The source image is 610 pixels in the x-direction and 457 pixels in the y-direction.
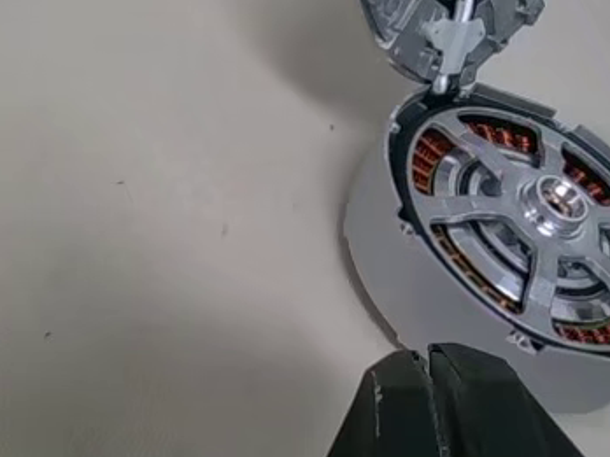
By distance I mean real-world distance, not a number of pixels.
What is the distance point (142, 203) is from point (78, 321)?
3.5 cm

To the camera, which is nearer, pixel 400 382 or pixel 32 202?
pixel 400 382

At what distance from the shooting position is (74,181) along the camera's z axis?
159 mm

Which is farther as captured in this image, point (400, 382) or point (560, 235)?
point (560, 235)

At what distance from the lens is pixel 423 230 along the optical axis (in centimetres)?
15.8

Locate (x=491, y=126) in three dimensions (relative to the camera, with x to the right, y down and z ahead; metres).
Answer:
(0.052, -0.028, 0.193)

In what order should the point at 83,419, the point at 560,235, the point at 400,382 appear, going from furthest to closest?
the point at 560,235
the point at 83,419
the point at 400,382

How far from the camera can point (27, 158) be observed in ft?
0.52

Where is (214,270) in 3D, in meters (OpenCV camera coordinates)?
(-0.020, 0.010, 0.158)

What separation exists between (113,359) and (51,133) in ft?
0.20

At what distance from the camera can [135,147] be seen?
17.2 centimetres

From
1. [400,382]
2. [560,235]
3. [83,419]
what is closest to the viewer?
[400,382]

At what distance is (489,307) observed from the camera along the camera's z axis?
0.15 m

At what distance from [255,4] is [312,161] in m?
0.07

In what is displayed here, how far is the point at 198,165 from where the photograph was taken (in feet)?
0.58

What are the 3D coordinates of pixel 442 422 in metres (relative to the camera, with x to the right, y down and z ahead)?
(0.015, 0.022, 0.074)

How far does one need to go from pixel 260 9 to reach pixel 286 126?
51 mm

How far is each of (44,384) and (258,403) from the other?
0.04 m

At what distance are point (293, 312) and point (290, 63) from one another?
0.09 meters

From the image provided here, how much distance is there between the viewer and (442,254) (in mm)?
155

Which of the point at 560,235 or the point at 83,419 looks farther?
the point at 560,235

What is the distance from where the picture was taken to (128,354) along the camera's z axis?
0.14 m

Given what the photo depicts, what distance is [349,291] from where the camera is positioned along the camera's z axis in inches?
6.71
